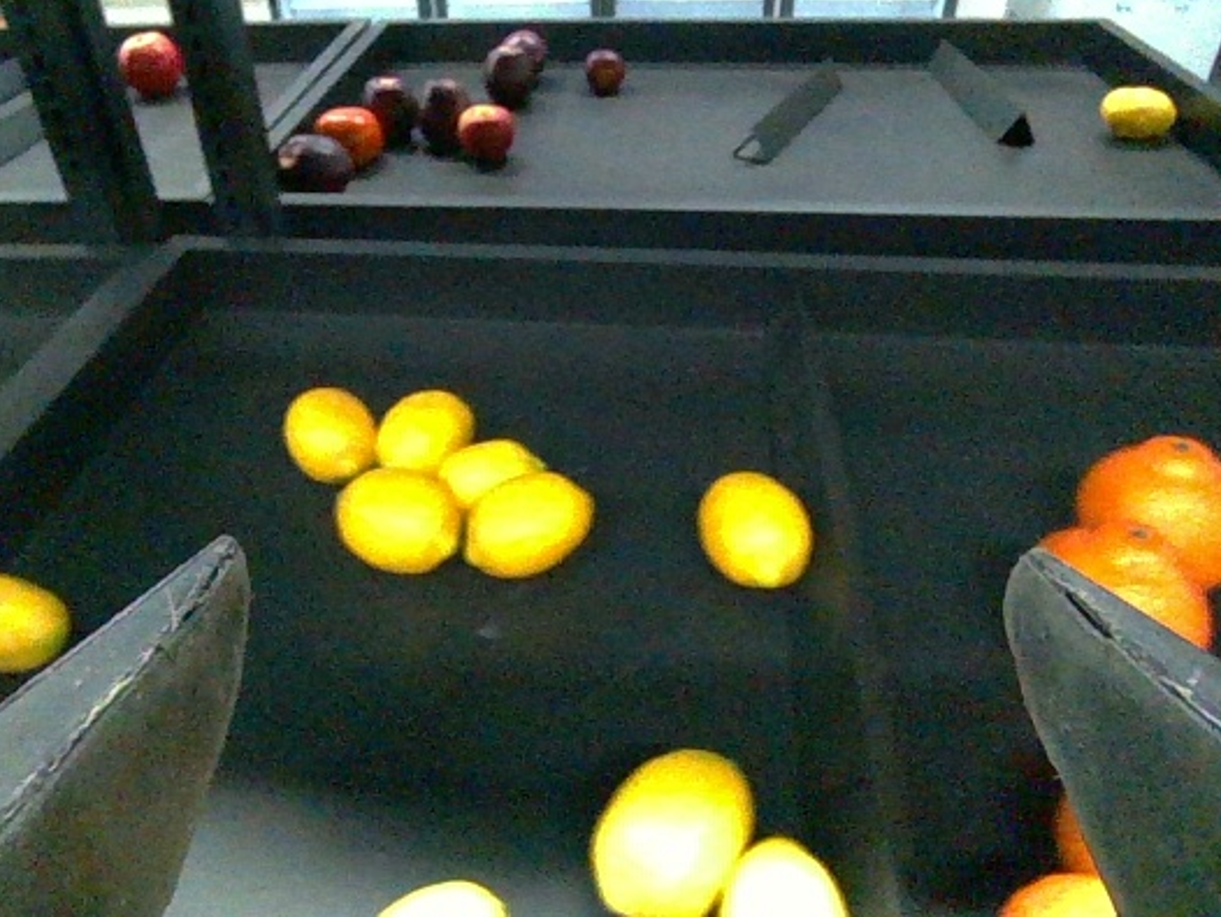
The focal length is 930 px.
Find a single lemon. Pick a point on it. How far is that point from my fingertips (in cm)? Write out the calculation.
Where the fingertips would meet: at (623, 578), depth ~ 10.0 cm
Single lemon: at (757, 530), depth ~ 59.0 cm
Forward = object depth - fingertip depth = 59.0 - 10.0 = 49.0 cm
Right of the fingertips ~ 12.4 cm
Down from the fingertips ~ 7.9 cm
Total distance = sqrt(forward**2 + right**2 + down**2) = sqrt(49.0**2 + 12.4**2 + 7.9**2) = 51.2 cm
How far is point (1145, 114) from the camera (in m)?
1.241
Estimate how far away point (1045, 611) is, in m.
0.093
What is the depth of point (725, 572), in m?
0.616
